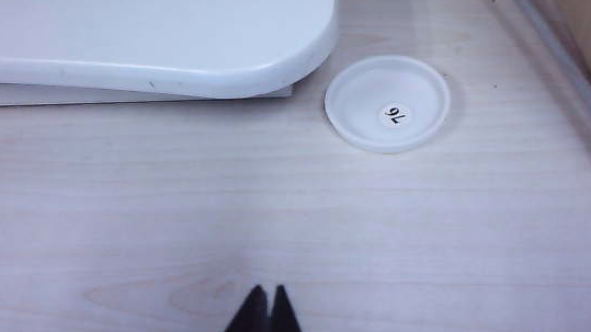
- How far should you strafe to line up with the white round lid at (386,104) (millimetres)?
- 43 mm right.
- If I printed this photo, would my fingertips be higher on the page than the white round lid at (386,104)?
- No.
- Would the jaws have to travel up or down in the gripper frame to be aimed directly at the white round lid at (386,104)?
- Down.
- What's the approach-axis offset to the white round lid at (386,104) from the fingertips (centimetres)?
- 17.6 cm.
